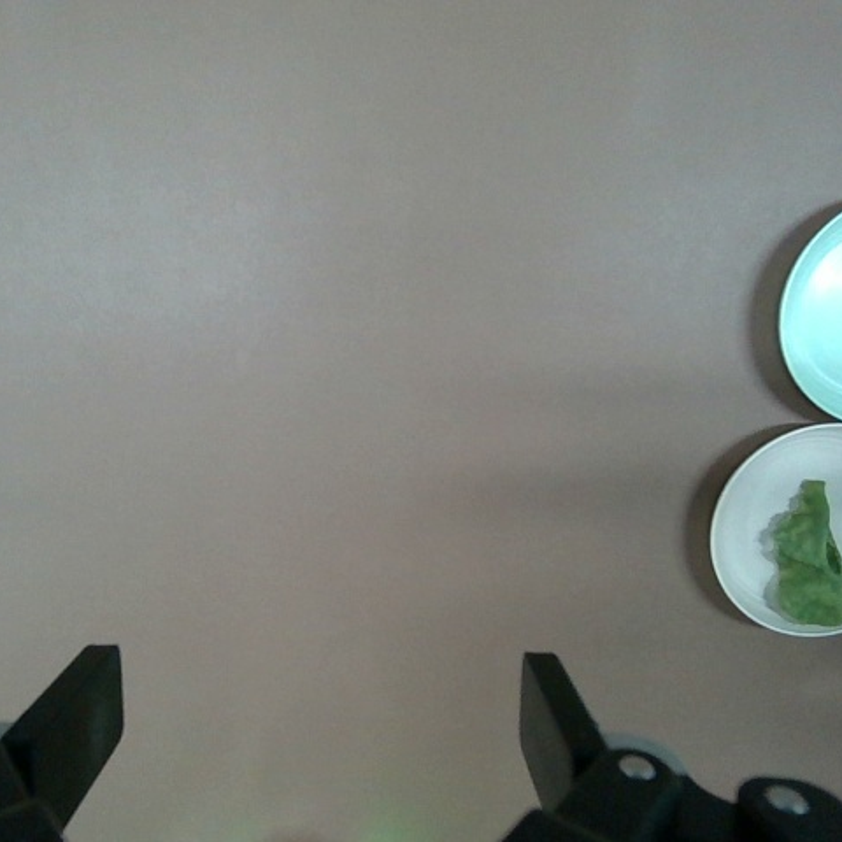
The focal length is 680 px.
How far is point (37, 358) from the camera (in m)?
0.609
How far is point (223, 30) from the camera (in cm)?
55.7
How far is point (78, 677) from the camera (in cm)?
13.4
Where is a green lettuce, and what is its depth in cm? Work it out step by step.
Position in the image: (809, 562)
Edge pixels: (803, 483), (814, 623)
Apparent size = √((814 − 803)² + (623 − 483)²) = 140 px
True size ≈ 12.9 cm
Depth = focal length × true size ÷ apparent size = 680 × 12.9 ÷ 140 = 62.7 cm
